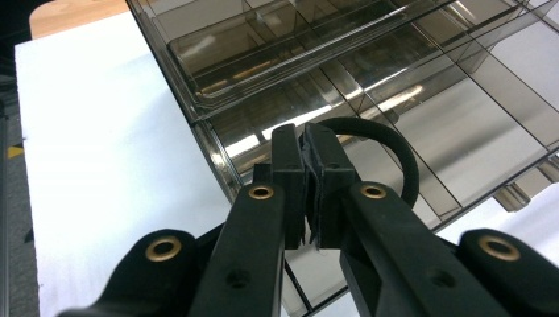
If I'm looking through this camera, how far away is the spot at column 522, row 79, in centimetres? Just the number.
25.0
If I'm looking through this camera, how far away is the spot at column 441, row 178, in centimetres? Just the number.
20.9
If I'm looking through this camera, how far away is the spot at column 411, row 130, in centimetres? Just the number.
23.0
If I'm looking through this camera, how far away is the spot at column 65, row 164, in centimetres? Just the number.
22.7
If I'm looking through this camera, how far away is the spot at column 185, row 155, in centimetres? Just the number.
22.7
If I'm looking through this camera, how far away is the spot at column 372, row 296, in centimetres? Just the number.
6.7
